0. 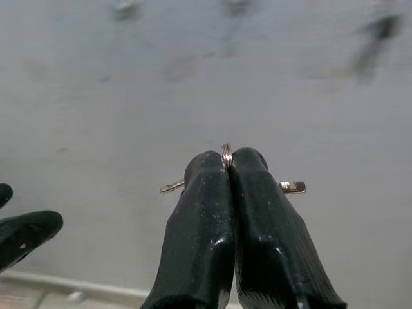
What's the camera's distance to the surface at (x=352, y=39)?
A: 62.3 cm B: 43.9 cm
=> B
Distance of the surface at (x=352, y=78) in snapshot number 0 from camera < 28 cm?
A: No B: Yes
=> A
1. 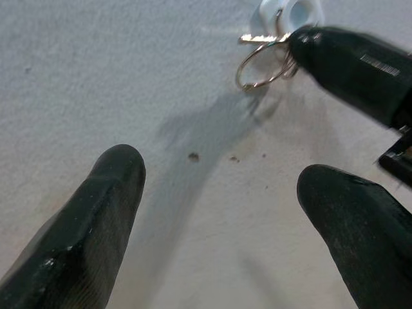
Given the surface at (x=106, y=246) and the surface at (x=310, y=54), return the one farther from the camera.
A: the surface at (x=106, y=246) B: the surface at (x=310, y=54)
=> B
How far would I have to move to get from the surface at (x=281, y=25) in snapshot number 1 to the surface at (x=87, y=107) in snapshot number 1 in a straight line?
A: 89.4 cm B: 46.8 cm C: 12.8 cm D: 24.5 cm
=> C
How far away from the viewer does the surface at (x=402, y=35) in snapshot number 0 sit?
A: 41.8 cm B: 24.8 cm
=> A
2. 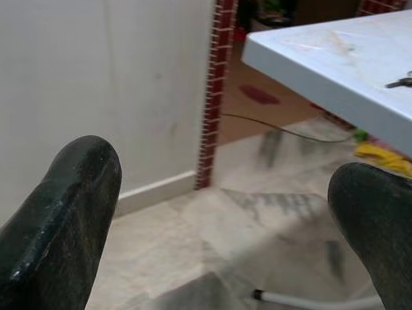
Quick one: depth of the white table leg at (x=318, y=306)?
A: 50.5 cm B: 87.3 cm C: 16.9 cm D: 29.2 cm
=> B
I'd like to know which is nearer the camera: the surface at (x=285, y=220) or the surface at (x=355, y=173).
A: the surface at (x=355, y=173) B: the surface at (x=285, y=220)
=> A
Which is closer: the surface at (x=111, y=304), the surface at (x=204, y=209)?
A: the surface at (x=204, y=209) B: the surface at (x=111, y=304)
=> B
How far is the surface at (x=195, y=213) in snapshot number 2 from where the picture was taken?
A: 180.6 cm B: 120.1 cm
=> B
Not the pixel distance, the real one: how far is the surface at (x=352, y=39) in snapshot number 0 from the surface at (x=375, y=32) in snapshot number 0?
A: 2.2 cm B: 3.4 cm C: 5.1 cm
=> B
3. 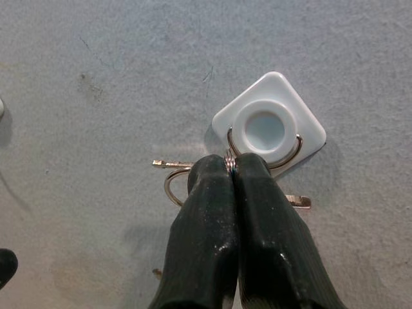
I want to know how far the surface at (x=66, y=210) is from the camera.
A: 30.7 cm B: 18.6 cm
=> B
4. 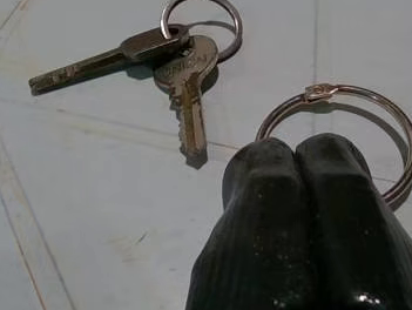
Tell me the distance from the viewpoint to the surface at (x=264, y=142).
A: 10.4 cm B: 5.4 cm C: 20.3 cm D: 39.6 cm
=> A
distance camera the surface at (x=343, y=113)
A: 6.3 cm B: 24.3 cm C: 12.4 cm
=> C
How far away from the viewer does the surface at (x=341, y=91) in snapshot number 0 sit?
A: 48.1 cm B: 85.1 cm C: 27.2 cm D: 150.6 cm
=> A
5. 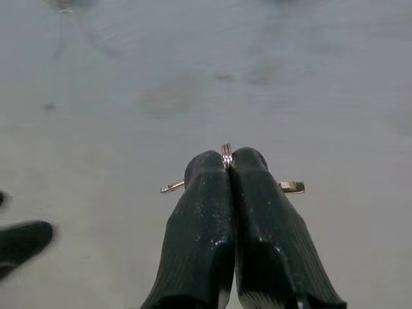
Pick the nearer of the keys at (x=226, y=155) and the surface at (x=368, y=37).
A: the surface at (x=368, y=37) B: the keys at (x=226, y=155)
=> B
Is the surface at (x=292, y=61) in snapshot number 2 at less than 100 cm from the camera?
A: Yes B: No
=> A
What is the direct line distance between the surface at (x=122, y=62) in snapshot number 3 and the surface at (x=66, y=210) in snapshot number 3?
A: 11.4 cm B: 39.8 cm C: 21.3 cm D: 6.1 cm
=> A
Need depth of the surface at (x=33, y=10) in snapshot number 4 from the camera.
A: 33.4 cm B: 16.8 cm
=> B
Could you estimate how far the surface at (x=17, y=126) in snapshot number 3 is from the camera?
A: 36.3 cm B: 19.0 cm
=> B
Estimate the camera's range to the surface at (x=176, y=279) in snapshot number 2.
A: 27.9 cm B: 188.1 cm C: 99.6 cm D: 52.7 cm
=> C
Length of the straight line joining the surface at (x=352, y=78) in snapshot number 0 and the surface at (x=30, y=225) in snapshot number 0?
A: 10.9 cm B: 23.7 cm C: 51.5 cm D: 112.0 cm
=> C
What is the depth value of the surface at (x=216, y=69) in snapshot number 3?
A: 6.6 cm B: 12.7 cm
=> B
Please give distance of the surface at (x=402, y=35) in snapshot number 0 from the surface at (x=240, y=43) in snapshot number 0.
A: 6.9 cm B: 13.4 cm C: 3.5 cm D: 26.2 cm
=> D
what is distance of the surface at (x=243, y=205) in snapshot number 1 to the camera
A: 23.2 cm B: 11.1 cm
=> A
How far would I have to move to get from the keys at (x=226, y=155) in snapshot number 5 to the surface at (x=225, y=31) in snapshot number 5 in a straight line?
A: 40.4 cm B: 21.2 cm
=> B
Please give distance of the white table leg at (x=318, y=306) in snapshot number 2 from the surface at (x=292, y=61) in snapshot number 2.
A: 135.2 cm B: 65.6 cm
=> B
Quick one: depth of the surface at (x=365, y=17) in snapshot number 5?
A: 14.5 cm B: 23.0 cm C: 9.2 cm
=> B
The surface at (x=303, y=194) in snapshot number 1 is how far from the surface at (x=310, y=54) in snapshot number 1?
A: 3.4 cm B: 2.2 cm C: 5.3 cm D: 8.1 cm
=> D
